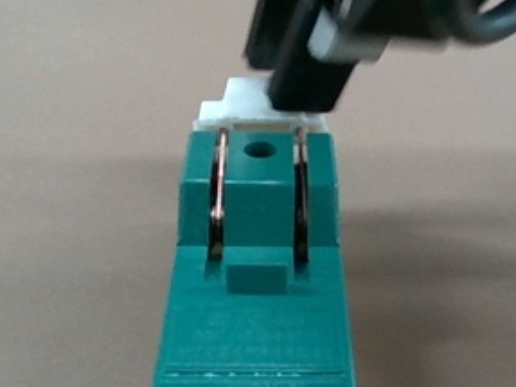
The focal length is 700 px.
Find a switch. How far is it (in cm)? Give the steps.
Position in the image: (258, 371)
Opposite edges: (164, 323), (349, 323)
Span in pixels = 349 - 164 = 185 px
Physical span ≈ 4.1 cm
Depth = focal length * physical span / span in pixels = 700 * 4.1 / 185 = 15.5 cm
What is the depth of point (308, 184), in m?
0.176
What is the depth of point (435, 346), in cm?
19.3
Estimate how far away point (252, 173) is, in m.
0.176
